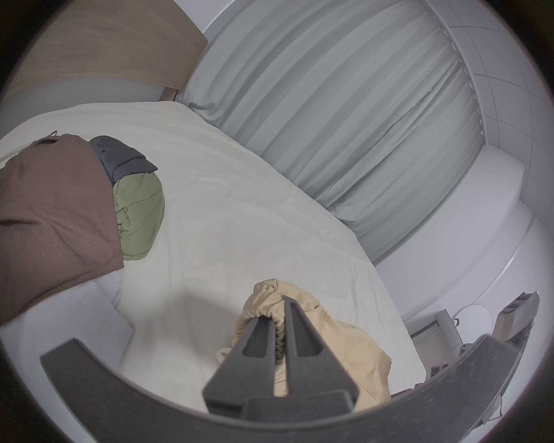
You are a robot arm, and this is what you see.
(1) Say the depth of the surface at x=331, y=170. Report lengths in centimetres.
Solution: 116.5 cm
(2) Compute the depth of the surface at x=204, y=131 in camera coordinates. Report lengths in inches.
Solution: 25.2 in
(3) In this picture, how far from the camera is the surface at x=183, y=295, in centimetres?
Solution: 16.5 cm
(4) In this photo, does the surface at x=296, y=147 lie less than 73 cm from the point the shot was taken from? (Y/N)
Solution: N
